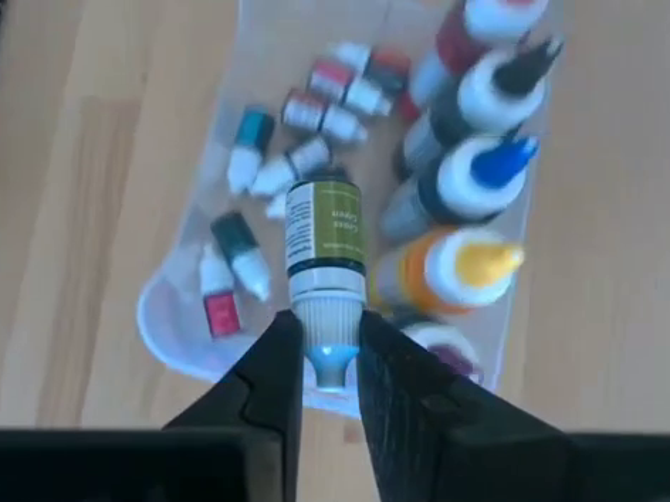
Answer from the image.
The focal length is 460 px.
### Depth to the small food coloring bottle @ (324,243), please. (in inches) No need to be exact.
Looks like 4 in.

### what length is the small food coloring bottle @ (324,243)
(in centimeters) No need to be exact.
Around 5 cm, longest side.

